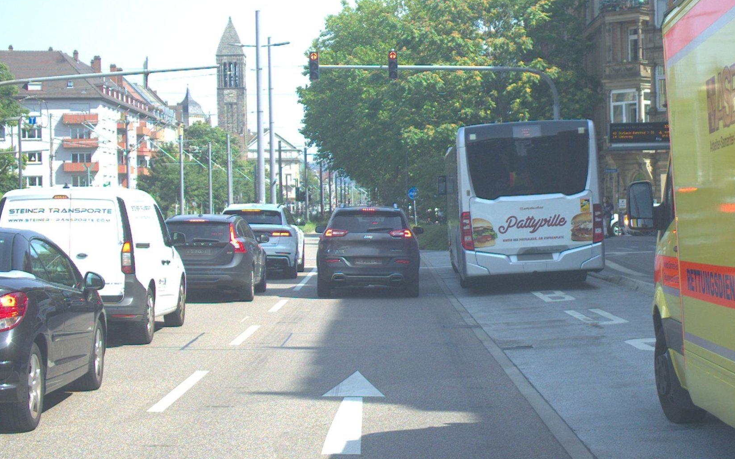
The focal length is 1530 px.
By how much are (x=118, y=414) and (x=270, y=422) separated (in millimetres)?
1252

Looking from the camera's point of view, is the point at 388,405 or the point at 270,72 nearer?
the point at 388,405

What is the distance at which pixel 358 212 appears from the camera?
27.2 m

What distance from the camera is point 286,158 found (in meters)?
75.6

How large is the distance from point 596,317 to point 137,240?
6.83 metres

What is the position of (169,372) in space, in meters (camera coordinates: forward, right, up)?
(14.57, -1.87, -1.35)

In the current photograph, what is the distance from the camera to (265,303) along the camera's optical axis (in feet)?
83.0

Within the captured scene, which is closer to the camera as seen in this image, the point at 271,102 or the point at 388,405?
the point at 388,405

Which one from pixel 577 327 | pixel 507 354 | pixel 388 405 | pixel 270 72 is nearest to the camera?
pixel 388 405

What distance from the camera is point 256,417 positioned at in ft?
37.7

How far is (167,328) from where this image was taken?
707 inches

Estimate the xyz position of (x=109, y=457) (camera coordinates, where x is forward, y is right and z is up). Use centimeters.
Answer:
(951, -159, -140)

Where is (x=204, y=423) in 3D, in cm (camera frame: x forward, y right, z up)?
(1111, -118, -139)

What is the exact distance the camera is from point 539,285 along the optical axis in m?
29.5

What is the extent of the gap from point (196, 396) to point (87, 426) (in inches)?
70.4

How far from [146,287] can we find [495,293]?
447 inches

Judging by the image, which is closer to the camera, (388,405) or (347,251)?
(388,405)

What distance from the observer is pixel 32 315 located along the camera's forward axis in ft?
33.0

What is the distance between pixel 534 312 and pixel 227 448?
13.1 meters

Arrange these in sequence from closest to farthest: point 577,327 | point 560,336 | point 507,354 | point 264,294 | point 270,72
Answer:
point 507,354, point 560,336, point 577,327, point 264,294, point 270,72

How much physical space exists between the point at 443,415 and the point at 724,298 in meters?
3.90

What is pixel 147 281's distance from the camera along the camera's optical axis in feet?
55.9

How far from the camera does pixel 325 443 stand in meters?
10.1
